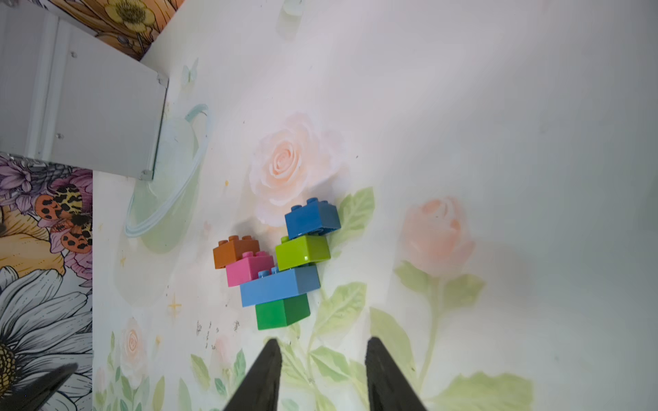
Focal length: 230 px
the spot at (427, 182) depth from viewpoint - 169 millimetres.
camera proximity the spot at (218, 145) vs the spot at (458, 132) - The spot at (458, 132).
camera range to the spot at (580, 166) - 130 millimetres.
